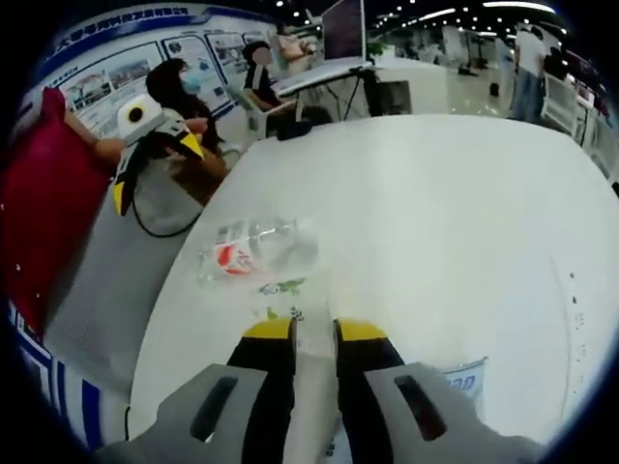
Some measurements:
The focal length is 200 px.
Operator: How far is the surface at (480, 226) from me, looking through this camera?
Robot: 0.185 m
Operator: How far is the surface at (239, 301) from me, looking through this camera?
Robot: 0.217 m
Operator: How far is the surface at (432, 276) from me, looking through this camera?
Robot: 0.172 m
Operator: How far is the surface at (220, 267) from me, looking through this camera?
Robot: 0.218 m
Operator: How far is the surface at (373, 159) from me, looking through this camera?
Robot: 0.331 m
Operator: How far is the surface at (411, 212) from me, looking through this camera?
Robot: 0.232 m
